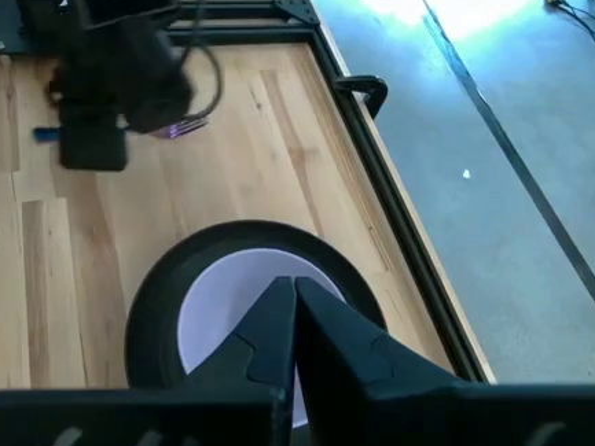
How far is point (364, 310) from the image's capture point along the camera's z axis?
0.475m

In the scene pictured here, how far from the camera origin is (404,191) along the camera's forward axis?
580mm

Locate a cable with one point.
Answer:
(219, 83)

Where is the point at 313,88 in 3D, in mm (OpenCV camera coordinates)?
(22, -194, 646)

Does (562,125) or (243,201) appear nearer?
(243,201)

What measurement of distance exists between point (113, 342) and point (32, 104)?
12.01 inches

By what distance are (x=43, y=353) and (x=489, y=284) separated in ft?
5.378

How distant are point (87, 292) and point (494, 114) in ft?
7.299

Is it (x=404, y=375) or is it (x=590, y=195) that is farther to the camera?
(x=590, y=195)

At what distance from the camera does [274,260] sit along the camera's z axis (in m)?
0.447

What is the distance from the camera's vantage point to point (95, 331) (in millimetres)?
405

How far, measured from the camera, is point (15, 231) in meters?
0.426

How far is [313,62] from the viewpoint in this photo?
0.672 m

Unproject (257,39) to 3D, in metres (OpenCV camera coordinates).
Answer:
(-0.060, -0.272, 0.653)

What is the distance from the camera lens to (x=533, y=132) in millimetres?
2247

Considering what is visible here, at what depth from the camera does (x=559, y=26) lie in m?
2.823

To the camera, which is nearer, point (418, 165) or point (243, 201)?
point (243, 201)

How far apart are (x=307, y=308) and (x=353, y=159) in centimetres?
52.8
